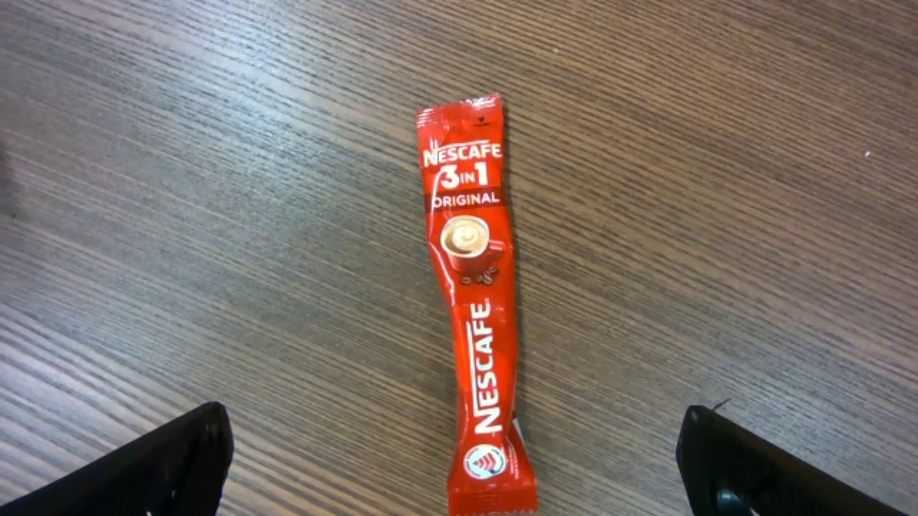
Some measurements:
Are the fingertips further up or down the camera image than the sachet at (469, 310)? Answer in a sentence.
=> The fingertips are further down in the camera image.
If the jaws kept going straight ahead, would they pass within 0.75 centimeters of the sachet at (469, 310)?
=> no
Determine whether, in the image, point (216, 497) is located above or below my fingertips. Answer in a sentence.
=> Point (216, 497) appears below the fingertips in the image.
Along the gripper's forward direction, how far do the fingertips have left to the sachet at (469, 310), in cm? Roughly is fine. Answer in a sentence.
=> It's 8 centimeters.
